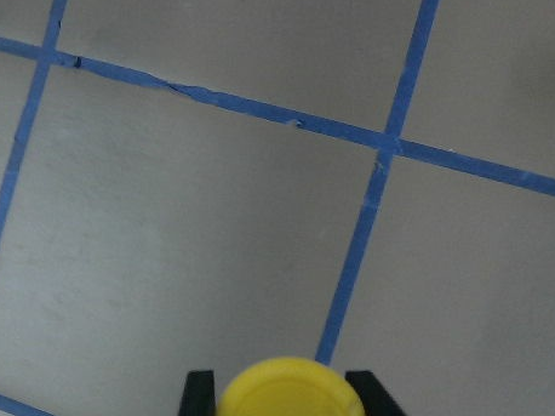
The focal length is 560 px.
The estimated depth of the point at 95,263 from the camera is 14.8 in.
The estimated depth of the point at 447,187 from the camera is 13.8 in.
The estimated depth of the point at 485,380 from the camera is 13.7 in.
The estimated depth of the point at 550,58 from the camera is 13.6 in.
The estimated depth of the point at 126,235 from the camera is 14.7 in.
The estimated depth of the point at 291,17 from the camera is 14.2 in.
